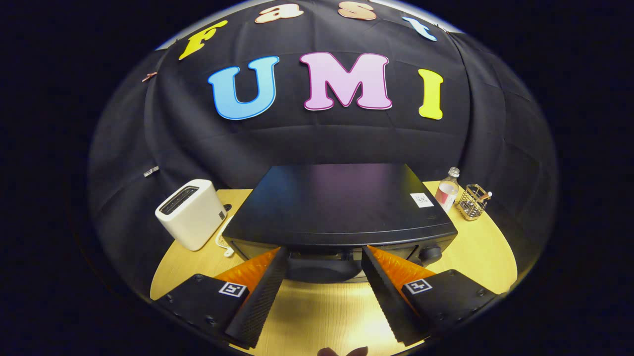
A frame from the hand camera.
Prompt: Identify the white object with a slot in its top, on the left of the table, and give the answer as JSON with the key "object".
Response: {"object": "toaster"}

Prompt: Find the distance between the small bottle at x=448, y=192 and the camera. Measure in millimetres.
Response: 327

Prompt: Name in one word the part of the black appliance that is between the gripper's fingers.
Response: Handle

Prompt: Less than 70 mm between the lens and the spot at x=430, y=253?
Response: Nope.

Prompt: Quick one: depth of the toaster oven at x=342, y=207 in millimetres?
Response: 224

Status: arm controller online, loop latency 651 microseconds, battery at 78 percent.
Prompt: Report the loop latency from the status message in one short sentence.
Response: The loop latency is 651 microseconds.

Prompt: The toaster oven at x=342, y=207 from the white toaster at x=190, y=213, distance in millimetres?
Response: 389

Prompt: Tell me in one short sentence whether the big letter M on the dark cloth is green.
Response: No, the M is pink.

